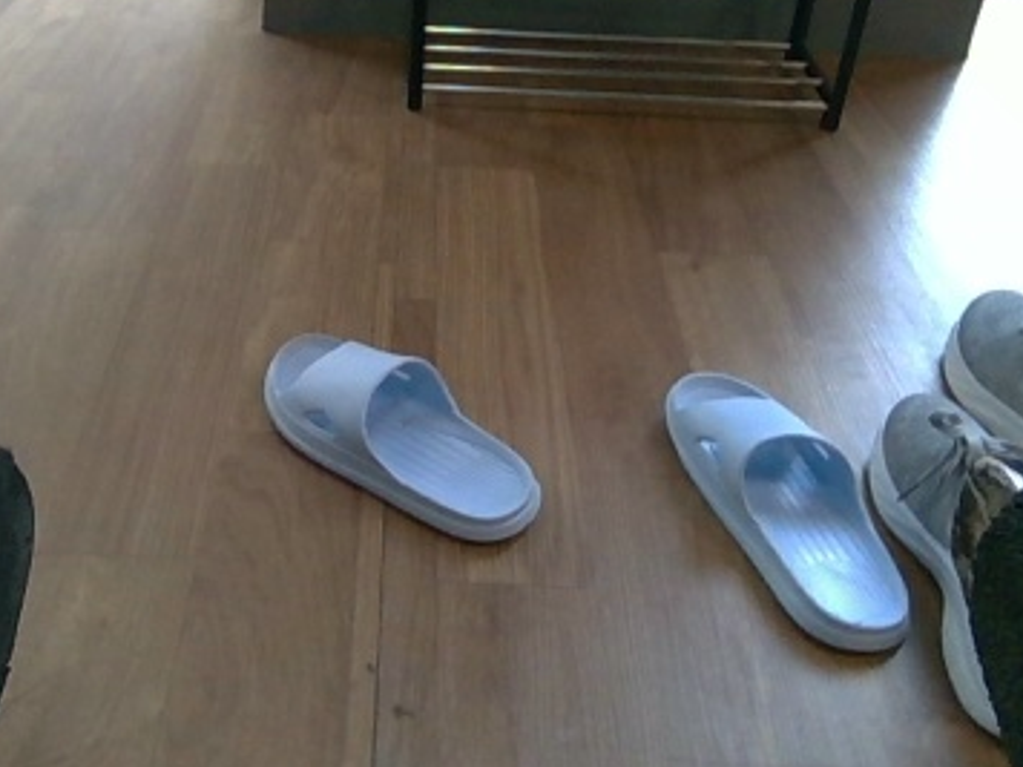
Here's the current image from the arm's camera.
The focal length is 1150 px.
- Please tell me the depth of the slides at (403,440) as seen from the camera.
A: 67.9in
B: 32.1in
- B
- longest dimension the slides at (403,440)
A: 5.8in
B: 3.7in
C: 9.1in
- C
